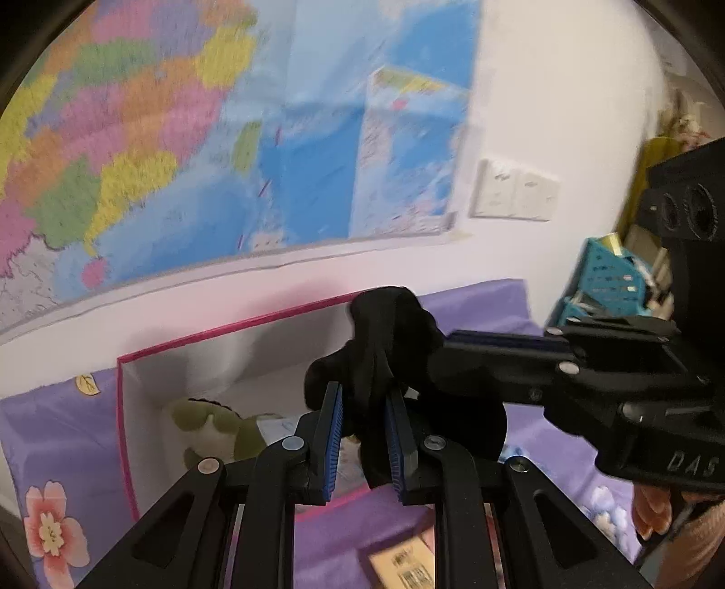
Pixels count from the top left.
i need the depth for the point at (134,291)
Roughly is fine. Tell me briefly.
21 cm from the camera.
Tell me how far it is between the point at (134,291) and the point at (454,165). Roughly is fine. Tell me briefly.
Somewhere around 38 cm.
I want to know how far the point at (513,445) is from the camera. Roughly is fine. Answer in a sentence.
I'd say 29 cm.
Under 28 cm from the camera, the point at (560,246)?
no
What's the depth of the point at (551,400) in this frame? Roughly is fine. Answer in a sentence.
The depth is 7 cm.
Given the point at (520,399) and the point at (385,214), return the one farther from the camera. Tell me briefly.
Farther: the point at (385,214)
